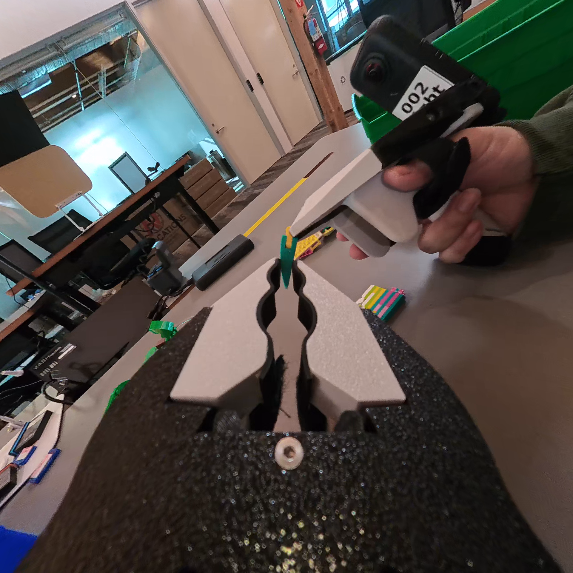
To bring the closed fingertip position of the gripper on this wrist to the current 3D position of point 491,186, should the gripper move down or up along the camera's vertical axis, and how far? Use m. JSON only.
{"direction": "up", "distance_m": 0.054}

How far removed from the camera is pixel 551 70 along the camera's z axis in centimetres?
23.6

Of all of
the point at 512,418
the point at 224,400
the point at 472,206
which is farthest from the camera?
the point at 472,206

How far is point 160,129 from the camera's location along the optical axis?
3.296m

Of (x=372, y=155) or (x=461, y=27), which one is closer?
(x=372, y=155)

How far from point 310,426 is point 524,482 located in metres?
0.113

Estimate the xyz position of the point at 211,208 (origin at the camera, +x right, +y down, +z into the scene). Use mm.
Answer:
(-1209, -1252, 3871)

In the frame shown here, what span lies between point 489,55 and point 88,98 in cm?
430.0

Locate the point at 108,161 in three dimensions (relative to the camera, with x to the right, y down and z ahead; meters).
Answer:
(-2.248, -1.581, 3.036)

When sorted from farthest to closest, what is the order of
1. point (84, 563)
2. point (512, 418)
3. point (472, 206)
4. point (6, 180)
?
point (6, 180) → point (472, 206) → point (512, 418) → point (84, 563)

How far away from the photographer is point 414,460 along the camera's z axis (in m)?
0.049

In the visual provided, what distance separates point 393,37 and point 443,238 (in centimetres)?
14.7

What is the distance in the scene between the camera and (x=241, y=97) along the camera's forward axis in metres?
3.774

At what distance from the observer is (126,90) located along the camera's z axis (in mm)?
3005

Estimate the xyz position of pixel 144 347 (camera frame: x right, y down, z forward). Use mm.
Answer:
(-240, 103, 406)

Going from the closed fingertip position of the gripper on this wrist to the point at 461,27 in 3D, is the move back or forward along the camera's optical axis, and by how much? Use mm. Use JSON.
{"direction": "forward", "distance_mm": 201}

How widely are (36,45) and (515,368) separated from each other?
14.366ft

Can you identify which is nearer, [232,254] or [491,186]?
[491,186]

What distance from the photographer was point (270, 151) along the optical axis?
13.937ft

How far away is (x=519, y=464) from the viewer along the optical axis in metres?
0.114

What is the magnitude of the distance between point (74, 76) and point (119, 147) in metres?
0.879

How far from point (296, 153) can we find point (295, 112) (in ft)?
3.325

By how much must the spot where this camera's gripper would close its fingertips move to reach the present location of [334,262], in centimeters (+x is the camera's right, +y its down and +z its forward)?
(5.9, -1.5, 14.3)

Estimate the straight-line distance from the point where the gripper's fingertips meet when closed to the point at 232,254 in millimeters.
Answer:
306

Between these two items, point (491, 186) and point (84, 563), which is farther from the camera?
point (491, 186)

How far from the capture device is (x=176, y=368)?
0.234 feet

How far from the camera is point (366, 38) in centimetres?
17.7
